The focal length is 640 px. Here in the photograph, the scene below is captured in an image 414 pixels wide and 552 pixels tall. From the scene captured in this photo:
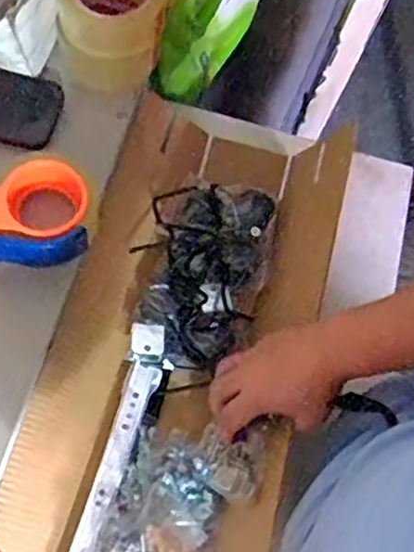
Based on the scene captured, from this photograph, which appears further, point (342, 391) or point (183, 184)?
point (183, 184)

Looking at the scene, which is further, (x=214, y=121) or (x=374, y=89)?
(x=374, y=89)

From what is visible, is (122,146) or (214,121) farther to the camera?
(214,121)

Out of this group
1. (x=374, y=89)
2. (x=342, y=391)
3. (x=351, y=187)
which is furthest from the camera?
(x=374, y=89)

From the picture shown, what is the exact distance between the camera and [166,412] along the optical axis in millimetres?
656

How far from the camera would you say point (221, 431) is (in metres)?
0.627

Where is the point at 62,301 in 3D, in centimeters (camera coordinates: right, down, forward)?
(-14.7, 2.6, 64.1)

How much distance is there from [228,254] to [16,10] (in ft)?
1.071

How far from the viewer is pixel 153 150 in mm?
724

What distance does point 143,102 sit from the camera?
2.306 ft

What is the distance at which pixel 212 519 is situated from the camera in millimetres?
609

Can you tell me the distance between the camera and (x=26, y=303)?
2.059 ft

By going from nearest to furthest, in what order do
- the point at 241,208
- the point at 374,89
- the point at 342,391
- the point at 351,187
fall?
the point at 342,391, the point at 241,208, the point at 351,187, the point at 374,89

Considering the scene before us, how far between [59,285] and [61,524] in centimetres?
22.7

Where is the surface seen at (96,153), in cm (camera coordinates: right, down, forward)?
(-12.5, -13.7, 70.7)

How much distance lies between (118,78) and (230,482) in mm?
422

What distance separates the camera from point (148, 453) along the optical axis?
0.622 metres

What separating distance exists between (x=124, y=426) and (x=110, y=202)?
0.821ft

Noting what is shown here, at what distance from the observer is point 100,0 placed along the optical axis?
27.19 inches

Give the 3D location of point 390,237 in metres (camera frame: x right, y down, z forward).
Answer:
(0.221, -0.049, 0.813)

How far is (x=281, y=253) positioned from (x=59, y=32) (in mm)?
333

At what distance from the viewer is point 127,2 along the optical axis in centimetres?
69.1

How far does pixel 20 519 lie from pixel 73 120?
40.9 cm
